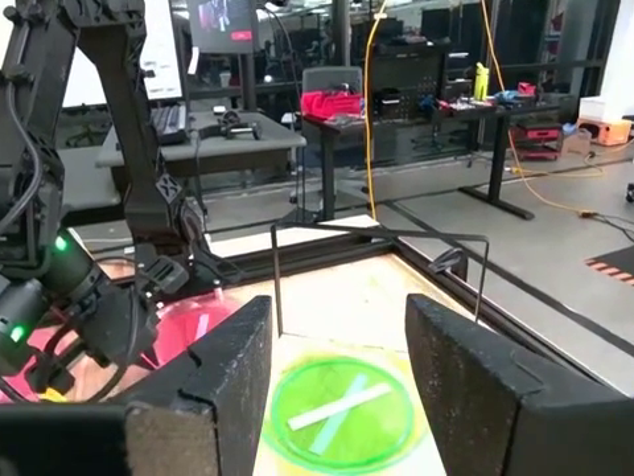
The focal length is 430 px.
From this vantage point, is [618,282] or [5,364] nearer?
[5,364]

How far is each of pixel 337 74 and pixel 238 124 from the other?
220.4 cm

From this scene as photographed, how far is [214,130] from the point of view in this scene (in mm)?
1037

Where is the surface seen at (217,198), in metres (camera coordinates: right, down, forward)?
(-0.825, -0.321, 3.503)

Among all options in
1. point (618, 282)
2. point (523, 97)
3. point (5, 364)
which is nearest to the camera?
point (5, 364)

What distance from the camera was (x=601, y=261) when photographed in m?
2.476

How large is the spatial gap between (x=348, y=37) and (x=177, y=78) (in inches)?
54.71

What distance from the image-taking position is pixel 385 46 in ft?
7.198

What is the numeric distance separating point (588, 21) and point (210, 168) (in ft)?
17.132

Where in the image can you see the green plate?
(346,402)

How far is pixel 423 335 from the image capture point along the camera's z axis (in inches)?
3.67

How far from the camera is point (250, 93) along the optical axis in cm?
127.6

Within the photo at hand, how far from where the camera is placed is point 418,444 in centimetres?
33.2

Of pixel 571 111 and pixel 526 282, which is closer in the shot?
pixel 526 282

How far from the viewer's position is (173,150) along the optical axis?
3.002ft

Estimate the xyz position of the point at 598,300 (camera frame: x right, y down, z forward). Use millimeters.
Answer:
(1376, 307, 2117)

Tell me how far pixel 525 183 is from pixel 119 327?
393.9 cm

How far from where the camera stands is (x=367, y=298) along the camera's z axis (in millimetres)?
621
